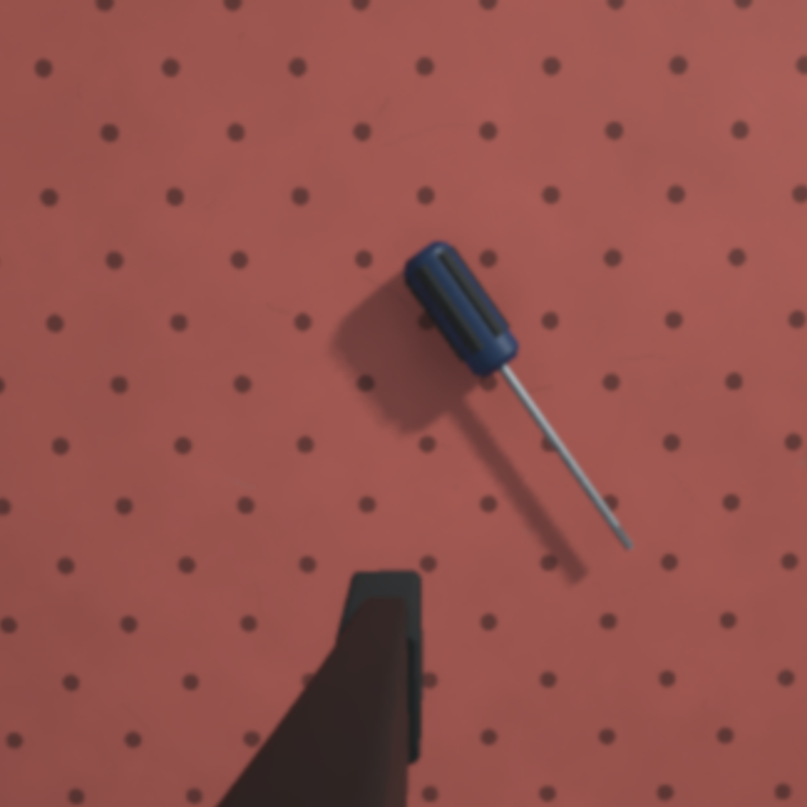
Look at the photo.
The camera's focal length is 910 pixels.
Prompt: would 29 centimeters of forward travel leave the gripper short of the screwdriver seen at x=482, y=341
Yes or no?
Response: no

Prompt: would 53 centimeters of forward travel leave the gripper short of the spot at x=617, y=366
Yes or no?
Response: no

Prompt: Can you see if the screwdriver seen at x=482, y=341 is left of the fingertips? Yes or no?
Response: yes

